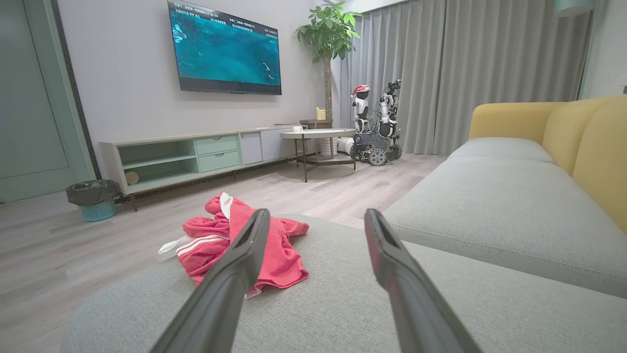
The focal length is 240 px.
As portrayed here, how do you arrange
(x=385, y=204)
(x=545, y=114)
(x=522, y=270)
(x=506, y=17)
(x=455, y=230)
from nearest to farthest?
(x=522, y=270) < (x=455, y=230) < (x=385, y=204) < (x=545, y=114) < (x=506, y=17)

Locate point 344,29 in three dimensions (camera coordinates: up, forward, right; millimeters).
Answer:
(2127, 3045, 386)

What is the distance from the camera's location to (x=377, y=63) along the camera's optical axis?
11.918 ft

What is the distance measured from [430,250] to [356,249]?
14.3 cm

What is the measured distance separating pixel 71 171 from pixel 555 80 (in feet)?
16.186

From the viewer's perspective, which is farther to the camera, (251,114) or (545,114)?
(251,114)

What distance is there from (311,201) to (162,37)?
1.828 meters

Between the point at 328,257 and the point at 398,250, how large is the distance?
347 mm

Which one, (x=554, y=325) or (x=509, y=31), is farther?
(x=509, y=31)

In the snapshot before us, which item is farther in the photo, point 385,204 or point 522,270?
point 385,204

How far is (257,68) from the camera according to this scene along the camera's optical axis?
2.643m

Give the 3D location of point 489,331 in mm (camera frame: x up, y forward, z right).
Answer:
(-148, 257, 192)

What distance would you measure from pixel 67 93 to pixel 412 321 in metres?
2.398

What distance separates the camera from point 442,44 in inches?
121.58

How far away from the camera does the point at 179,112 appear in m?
2.154

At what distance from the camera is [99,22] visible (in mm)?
1602

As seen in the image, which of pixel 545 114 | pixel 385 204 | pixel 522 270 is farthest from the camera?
pixel 545 114

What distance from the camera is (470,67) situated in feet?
9.755

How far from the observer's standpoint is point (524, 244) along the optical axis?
497mm

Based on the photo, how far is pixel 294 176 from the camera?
2.548 m

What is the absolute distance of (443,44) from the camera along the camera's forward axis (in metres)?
3.081

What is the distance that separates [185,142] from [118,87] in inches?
23.65

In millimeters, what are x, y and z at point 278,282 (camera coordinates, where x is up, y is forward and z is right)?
(-127, 355, -53)
